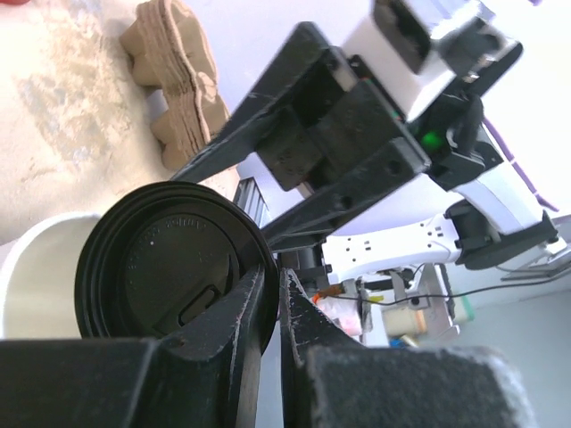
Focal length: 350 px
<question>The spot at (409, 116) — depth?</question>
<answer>About 7.7 in.</answer>
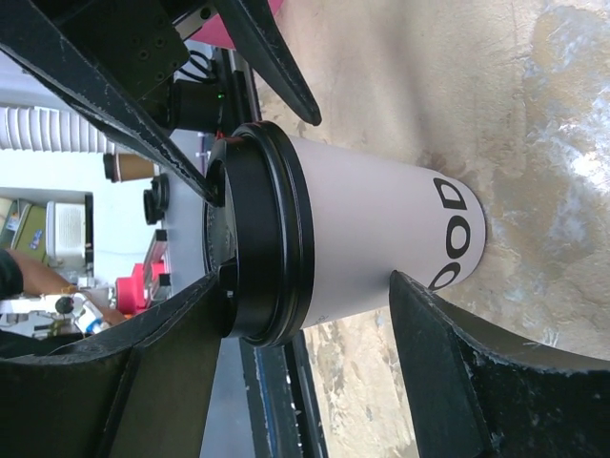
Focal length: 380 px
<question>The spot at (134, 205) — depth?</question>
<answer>About 94.1 in.</answer>
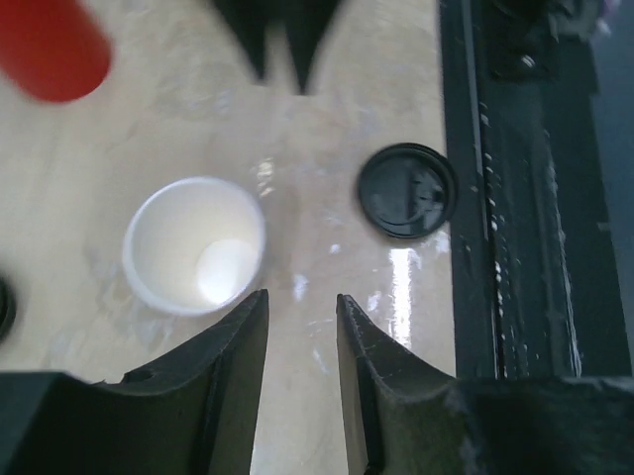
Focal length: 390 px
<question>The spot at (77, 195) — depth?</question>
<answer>About 14.5 in.</answer>
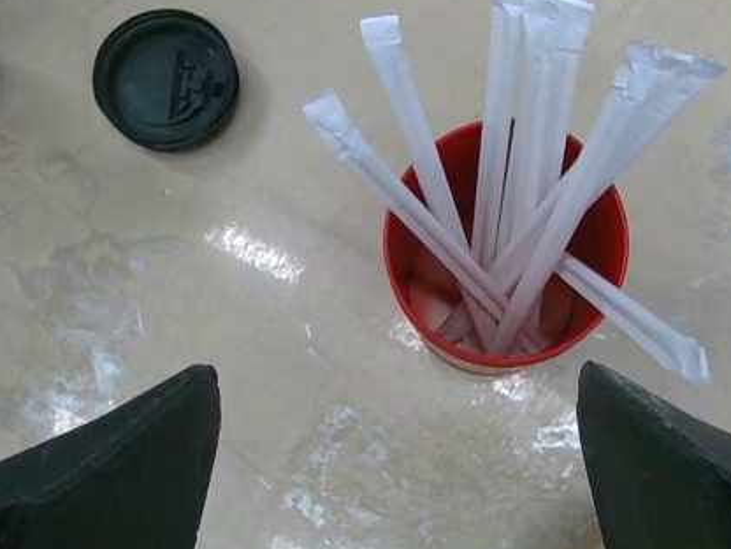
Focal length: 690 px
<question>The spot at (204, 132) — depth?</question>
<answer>About 18.2 in.</answer>
